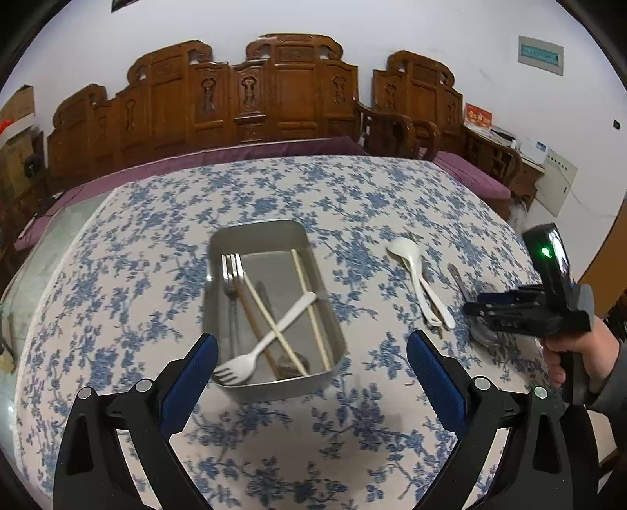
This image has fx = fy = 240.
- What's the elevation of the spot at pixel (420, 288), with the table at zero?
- 0.0 cm.
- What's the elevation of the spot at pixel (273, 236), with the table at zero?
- 2.9 cm.
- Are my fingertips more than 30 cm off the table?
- No.
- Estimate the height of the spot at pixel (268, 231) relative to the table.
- 3.8 cm.
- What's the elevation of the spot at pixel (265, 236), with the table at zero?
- 3.1 cm.
